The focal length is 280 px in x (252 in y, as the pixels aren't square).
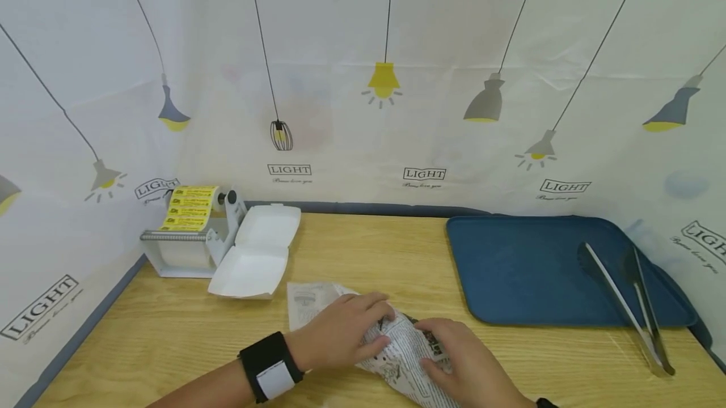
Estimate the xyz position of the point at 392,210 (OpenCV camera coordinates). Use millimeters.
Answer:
(73, 17, 694)

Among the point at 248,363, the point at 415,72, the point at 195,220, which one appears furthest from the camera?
the point at 195,220

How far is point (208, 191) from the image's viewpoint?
22.14 inches

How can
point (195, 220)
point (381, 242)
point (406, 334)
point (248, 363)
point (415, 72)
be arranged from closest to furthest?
1. point (248, 363)
2. point (406, 334)
3. point (415, 72)
4. point (195, 220)
5. point (381, 242)

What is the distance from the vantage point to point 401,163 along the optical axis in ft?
1.980

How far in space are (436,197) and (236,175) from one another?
454 millimetres

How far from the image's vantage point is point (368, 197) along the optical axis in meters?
0.679

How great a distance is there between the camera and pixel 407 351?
396mm

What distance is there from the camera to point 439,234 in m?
0.633

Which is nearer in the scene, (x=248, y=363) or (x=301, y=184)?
(x=248, y=363)

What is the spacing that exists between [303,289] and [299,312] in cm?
5.8

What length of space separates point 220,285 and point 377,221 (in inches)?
13.73

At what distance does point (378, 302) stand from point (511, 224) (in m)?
0.403

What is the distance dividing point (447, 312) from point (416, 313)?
56 millimetres

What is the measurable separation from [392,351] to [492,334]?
186 millimetres

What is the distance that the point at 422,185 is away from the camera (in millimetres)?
641

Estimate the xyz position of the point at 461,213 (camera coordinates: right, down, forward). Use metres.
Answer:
(0.236, 0.025, 0.674)

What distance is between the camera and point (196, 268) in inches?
21.50

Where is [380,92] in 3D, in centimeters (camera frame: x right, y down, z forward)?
(3.2, -21.4, 49.0)

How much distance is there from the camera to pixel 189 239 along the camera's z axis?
19.85 inches

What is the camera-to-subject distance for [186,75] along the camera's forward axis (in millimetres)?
449

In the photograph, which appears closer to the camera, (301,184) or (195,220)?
(195,220)

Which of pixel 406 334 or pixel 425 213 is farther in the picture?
pixel 425 213
